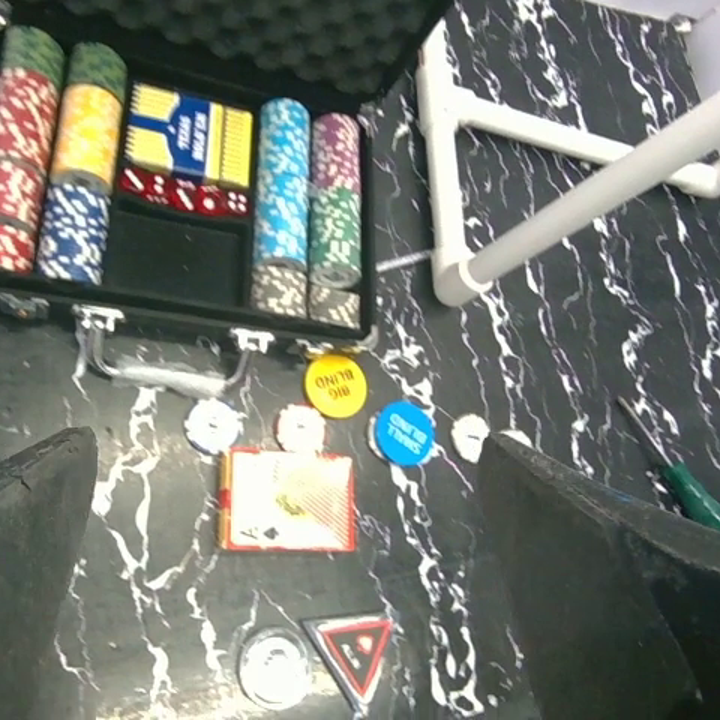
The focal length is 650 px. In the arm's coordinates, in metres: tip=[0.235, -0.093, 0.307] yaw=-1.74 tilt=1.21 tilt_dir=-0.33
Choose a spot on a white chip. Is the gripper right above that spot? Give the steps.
White chip: at (215, 426)
Spot straight below the gripper: (111, 521)
Error right in the picture ~ 0.065 m
Error up in the picture ~ 0.066 m
Picture right, in the arm's axes = (cos(yaw), sin(yaw)) = (cos(-1.74), sin(-1.74)) = (-0.168, -0.986)
Picture up, in the arm's axes = (-sin(yaw), cos(yaw)) = (0.986, -0.168)
Move = error right * picture right + error up * picture up = 0.065 * (-0.168, -0.986) + 0.066 * (0.986, -0.168) = (0.054, -0.075) m
Goal = tip + move = (0.235, -0.093) + (0.054, -0.075) = (0.289, -0.168) m
Length of the move = sqrt(0.054**2 + (-0.075)**2) = 0.092 m
Lined up (within 0.02 m)? 0.092 >= 0.02, so no
